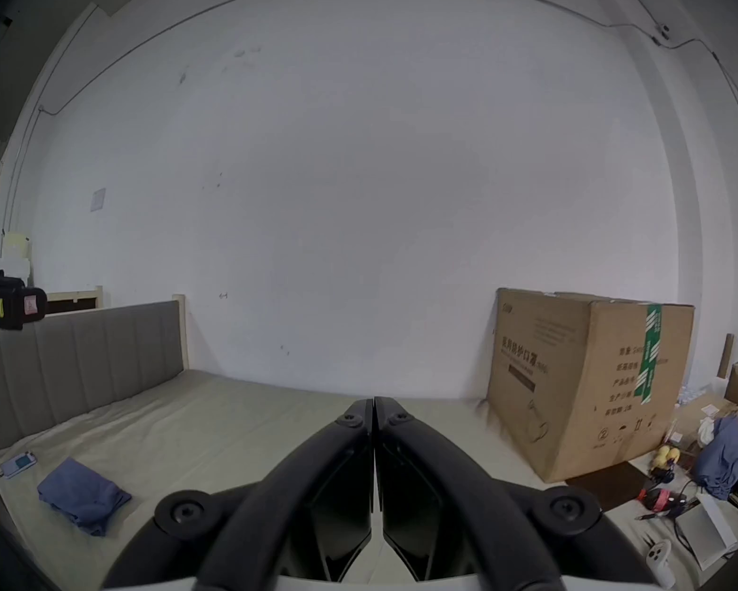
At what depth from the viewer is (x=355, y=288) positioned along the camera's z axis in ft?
3.69

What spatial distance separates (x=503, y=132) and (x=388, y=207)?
68.3 centimetres

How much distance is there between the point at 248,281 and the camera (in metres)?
1.17

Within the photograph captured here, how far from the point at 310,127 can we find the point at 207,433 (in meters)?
1.32

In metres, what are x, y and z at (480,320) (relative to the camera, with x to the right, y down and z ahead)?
(0.479, 0.109, 1.092)

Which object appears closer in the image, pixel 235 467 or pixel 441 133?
pixel 235 467

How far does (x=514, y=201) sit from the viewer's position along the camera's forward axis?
3.388ft

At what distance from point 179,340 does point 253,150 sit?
3.352 feet

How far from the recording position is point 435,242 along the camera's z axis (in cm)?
108.3

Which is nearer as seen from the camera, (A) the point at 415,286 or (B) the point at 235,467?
(B) the point at 235,467

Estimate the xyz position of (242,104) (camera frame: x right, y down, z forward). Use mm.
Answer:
(-700, -1021, 1108)

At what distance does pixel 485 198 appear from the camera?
3.430 feet

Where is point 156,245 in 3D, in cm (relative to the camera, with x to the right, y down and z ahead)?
(-121.7, -27.0, 120.6)

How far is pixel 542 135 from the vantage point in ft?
3.21

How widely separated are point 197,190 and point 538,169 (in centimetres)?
171.8

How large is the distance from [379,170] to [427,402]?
1.02 meters

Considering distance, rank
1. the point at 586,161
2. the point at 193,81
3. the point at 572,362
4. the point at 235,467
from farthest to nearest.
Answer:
the point at 193,81
the point at 586,161
the point at 235,467
the point at 572,362

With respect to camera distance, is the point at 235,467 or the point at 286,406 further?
the point at 286,406

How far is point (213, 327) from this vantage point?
3.938 ft

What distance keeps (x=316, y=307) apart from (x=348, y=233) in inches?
13.54

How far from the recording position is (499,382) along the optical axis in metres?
0.97

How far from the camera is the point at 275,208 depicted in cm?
113.0

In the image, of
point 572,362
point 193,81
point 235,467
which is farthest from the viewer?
point 193,81
